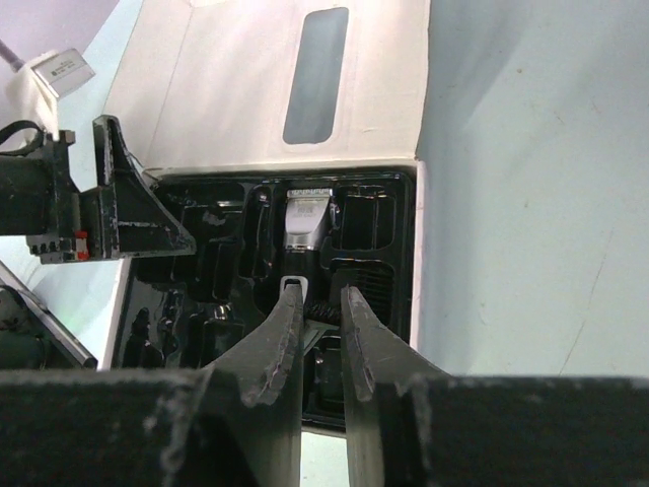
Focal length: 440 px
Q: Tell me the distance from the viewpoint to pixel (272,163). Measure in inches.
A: approx. 14.8 in
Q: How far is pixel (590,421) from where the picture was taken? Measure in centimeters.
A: approx. 3.2 cm
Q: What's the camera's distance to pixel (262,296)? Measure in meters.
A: approx. 0.362 m
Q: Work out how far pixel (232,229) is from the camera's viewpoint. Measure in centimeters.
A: approx. 38.9 cm
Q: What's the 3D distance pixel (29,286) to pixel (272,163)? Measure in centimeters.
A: approx. 35.3 cm
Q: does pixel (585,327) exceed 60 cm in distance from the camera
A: no
